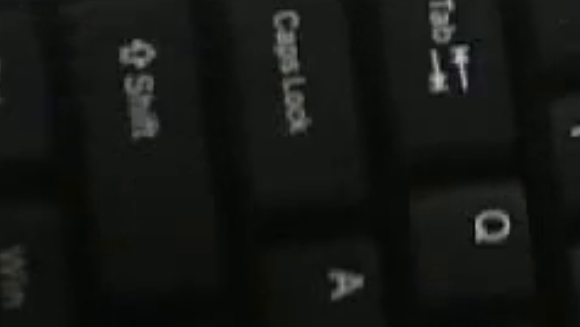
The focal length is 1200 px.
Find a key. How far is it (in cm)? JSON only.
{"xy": [149, 198], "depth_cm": 14.7}
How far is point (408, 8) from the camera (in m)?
0.149
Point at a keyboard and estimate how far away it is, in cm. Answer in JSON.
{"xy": [522, 203], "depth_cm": 14.7}
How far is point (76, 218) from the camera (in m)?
0.147
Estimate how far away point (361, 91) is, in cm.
14.8
